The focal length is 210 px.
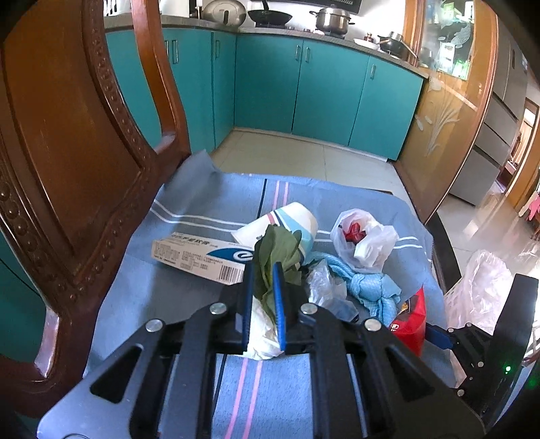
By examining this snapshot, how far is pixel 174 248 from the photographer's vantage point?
0.697 feet

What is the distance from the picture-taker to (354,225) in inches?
8.23

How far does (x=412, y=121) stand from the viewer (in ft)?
3.560

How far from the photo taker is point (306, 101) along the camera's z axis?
1.200 metres

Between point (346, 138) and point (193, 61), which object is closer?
point (193, 61)

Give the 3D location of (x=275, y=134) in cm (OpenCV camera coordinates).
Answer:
(10.0, -60.9, 143.0)

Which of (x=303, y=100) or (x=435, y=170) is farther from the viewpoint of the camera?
(x=303, y=100)

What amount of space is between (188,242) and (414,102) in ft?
5.195

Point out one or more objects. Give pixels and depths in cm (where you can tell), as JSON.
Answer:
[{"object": "tiled floor", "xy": [304, 162], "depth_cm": 123.2}, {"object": "carved wooden chair", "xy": [74, 162]}, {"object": "paper cup", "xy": [287, 223]}, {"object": "toothpaste box", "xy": [199, 255], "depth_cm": 20.2}, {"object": "green leafy vegetable", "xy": [277, 256]}]

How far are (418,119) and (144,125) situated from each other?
1.582m

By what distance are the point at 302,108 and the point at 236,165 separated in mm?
611

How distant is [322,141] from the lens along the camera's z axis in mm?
1393

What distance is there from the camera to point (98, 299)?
0.430 ft

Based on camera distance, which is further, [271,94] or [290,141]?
[290,141]

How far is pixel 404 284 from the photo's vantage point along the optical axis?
0.723ft

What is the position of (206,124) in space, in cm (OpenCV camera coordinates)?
(-29.1, -49.4, 99.7)

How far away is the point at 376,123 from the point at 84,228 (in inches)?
61.45

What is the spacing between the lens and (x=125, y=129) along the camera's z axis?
0.557 feet
